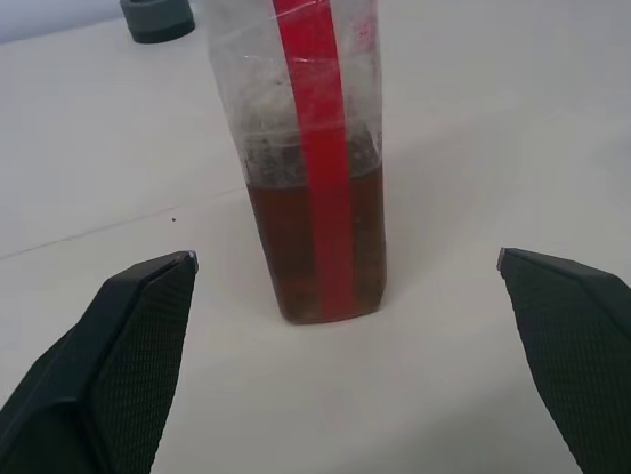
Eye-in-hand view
In terms of distance to the camera, which is greater: pixel <187, 37> or the reddish-brown drink at <321, 246>? Pixel <187, 37>.
farther from camera: pixel <598, 281> than pixel <347, 307>? Nope.
How far apart, point to point, are the reddish-brown drink at <321, 246> and pixel <347, 307>? ~30 mm.
How much farther off is pixel <159, 46> than pixel <248, 39>? ~304 mm.
